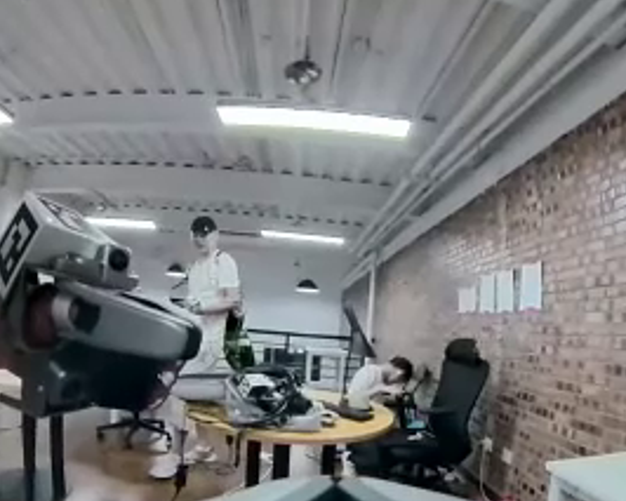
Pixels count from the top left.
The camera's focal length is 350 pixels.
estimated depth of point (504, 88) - 79 in.
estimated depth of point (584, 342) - 56 in.
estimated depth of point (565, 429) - 55 in.
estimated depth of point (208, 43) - 92 in.
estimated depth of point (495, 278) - 95 in.
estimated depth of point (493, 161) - 106 in.
